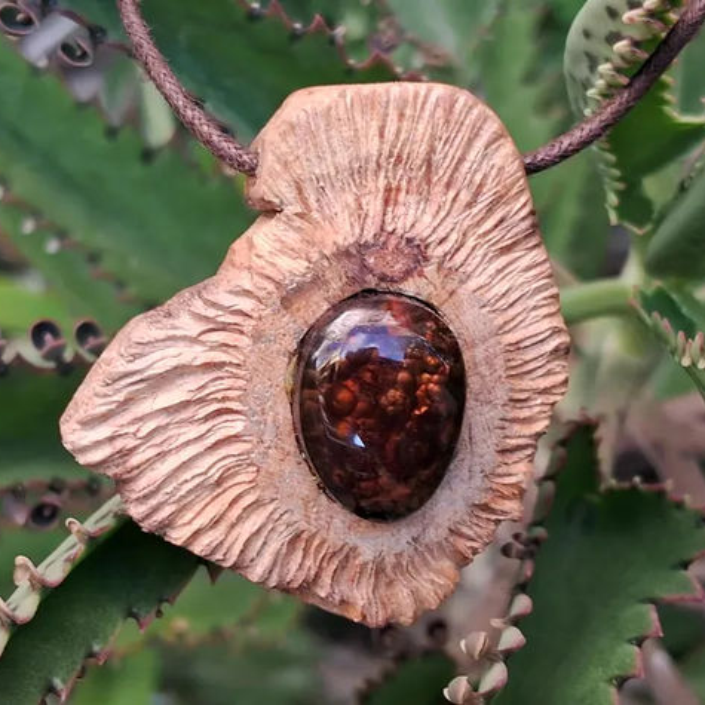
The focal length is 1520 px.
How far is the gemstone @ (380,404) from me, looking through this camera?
13.5 centimeters
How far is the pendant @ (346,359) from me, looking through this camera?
13.5 centimeters
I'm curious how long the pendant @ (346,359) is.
4.7 centimeters
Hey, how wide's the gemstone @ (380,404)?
1.5 centimeters
